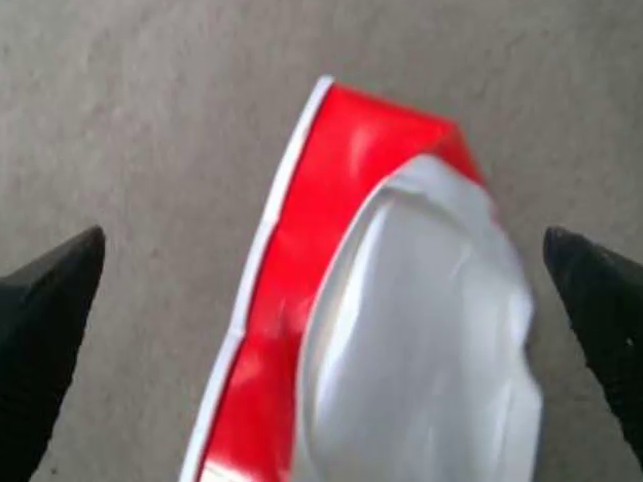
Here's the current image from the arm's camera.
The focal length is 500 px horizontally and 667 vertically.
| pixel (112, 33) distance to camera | 10.5 in |
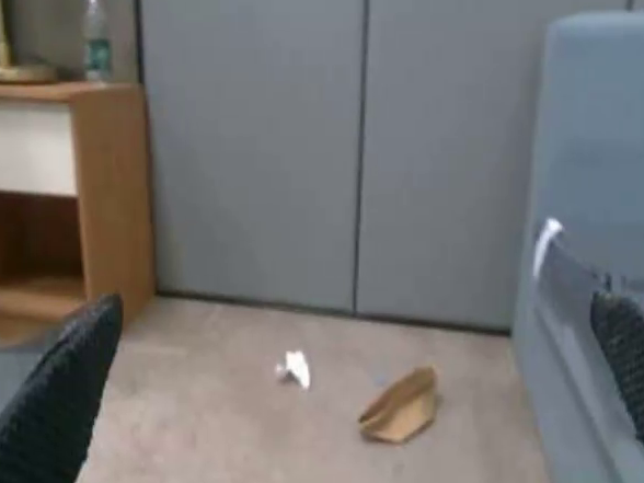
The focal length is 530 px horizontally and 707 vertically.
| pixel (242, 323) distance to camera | 55.6 in |
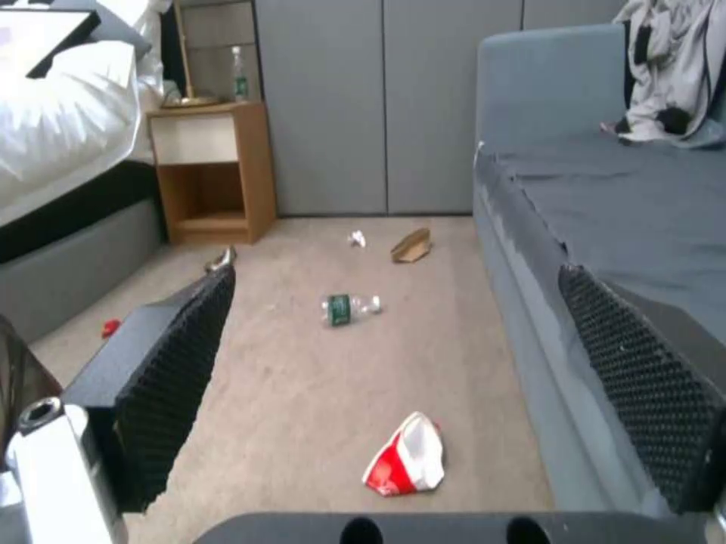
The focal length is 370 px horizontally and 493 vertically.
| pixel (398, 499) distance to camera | 24.8 in |
